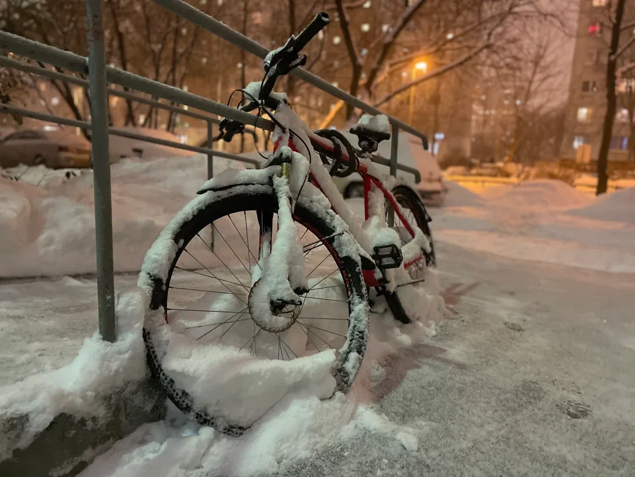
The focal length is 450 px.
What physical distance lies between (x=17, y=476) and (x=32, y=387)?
0.83 ft

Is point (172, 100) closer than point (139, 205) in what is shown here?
Yes

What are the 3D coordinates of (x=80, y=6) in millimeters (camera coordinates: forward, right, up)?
(13594, -7211, 7035)

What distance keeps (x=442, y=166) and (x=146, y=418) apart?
4032 centimetres

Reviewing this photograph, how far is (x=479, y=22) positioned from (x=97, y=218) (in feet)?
48.5

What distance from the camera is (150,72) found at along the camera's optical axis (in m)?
21.9

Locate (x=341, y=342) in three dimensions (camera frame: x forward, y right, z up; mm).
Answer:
(2400, 127, -556)

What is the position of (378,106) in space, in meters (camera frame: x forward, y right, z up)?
(16.52, 2.27, 4.88)

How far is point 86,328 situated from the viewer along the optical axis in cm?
206

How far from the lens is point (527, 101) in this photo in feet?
97.3

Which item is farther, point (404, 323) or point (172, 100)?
point (404, 323)

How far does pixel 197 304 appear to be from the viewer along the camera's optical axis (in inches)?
84.0

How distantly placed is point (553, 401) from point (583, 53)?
46941 mm

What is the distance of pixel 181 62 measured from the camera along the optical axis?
21.0m

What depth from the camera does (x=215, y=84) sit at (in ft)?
89.1

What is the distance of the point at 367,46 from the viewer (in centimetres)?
1694

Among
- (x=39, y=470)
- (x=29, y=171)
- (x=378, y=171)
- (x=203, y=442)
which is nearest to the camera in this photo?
(x=39, y=470)

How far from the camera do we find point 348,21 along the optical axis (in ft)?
40.6

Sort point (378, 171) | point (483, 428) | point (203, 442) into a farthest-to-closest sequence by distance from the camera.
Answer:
point (378, 171), point (483, 428), point (203, 442)

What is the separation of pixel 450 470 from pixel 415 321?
51.4 inches

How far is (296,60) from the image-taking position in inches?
79.5

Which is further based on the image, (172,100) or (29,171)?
(29,171)

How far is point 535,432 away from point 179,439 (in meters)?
1.49
